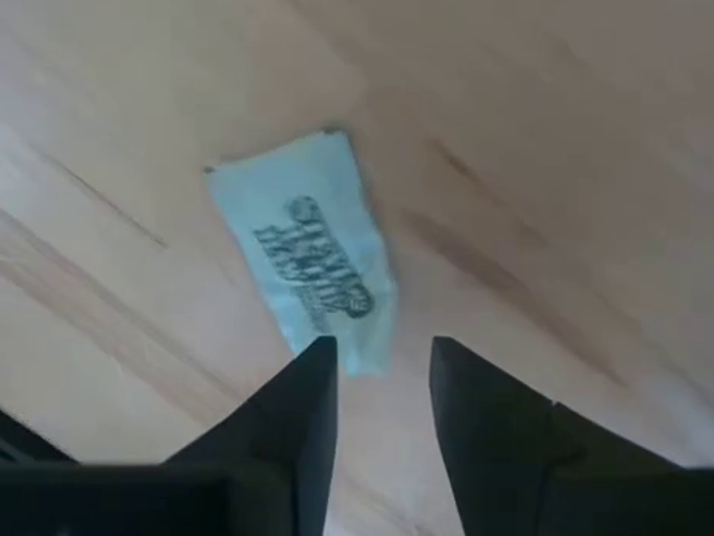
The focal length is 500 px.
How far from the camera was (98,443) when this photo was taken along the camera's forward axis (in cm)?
17.5

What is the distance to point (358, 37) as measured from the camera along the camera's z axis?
0.291 ft

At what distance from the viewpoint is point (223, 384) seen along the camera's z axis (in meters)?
0.140

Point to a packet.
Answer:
(305, 271)

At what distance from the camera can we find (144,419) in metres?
0.161

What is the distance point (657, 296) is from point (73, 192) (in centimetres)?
13.3

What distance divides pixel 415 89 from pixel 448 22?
0.038 feet

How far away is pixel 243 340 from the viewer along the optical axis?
13.0 centimetres

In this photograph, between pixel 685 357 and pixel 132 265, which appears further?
pixel 132 265

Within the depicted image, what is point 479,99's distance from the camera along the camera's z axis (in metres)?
0.086

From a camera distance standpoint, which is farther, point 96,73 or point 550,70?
point 96,73

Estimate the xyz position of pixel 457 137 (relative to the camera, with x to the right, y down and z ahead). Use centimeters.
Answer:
(1.8, -2.3, 9.1)

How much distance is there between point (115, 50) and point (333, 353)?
0.079 metres

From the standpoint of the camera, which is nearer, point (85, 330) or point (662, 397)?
point (662, 397)

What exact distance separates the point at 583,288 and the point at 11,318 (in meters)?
0.165

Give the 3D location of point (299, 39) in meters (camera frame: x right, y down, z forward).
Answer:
(-0.011, -0.042, 0.092)

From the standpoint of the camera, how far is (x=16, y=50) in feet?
0.363

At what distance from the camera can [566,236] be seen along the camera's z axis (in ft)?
0.304
